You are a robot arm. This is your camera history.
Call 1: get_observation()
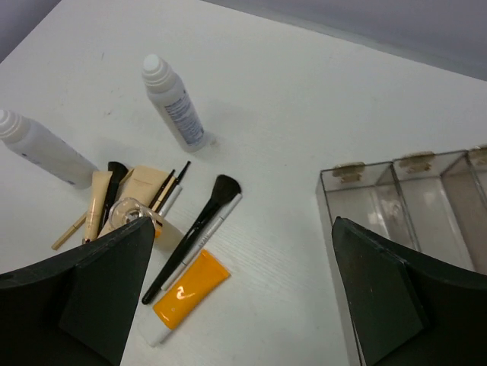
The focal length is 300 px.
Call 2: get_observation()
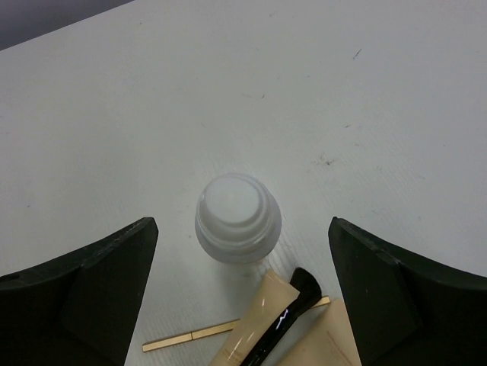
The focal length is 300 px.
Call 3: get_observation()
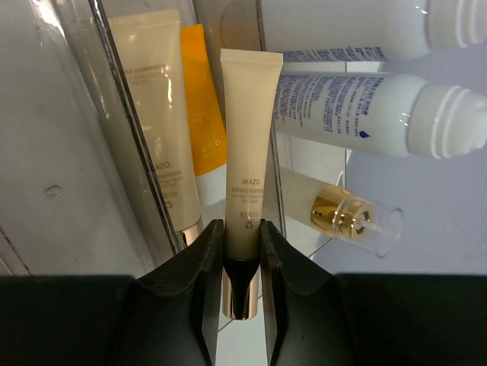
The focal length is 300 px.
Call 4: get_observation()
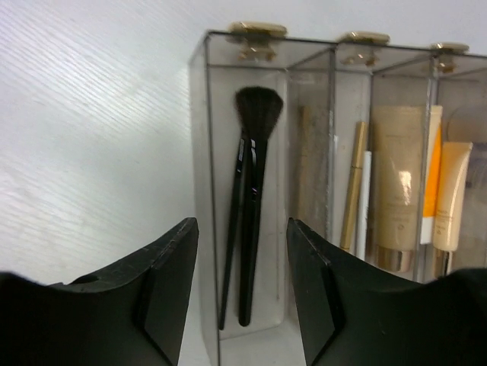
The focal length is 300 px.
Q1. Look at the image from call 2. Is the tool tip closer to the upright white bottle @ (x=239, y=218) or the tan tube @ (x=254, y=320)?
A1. It would be the upright white bottle.

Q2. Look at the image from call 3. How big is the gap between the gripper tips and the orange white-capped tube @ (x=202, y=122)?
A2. Estimated at 0.076 metres.

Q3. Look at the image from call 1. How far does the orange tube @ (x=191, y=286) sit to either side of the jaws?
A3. That's 0.058 metres left.

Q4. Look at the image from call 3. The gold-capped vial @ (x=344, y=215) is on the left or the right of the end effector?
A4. I'm going with right.

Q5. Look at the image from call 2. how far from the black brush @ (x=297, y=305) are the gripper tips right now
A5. 0.121 metres away.

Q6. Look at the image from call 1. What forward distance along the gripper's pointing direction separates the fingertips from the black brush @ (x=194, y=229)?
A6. Roughly 0.123 metres.

